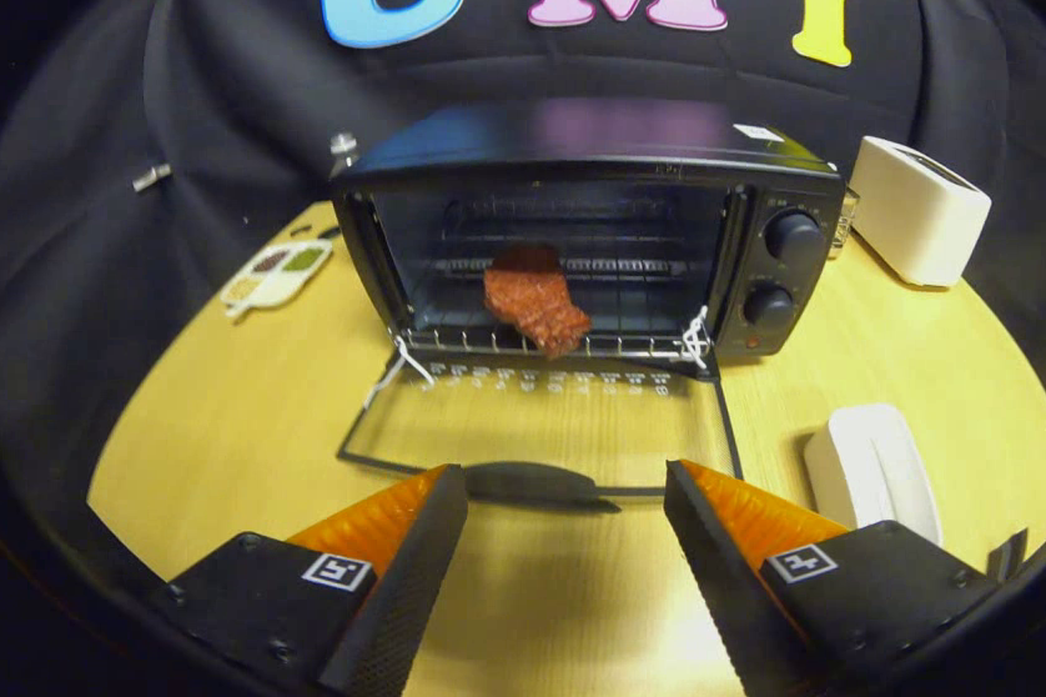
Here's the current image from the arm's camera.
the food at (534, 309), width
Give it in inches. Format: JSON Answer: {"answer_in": 2}
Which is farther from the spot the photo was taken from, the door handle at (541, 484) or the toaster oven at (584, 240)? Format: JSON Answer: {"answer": "toaster oven"}
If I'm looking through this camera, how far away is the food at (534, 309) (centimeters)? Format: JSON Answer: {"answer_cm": 27}
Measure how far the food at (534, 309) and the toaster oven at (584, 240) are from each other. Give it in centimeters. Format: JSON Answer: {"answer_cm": 16}
